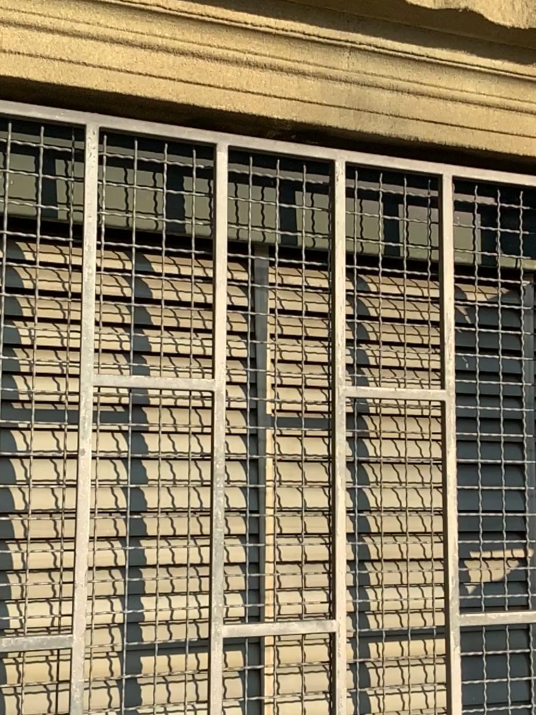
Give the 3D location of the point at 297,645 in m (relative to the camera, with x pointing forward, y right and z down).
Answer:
(1.45, 0.05, 0.47)

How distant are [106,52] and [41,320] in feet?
1.32

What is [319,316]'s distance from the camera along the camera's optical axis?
1.53 metres

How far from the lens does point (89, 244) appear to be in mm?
1399

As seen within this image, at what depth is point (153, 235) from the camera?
1.44 meters

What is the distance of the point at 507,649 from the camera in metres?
1.56

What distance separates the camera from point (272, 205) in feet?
4.87

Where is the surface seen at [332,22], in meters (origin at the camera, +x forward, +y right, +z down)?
(1.40, 0.10, -0.51)

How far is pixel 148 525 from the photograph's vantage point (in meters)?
1.40

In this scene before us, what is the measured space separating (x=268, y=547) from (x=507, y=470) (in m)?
0.48

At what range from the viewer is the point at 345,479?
1.52 m

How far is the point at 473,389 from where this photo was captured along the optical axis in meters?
1.61

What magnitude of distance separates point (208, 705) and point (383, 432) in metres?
0.52

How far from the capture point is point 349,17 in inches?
55.3

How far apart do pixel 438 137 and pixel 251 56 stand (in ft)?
1.10

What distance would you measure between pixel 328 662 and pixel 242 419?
1.40 feet

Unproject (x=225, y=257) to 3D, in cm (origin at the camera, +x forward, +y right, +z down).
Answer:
(148, -7, -16)
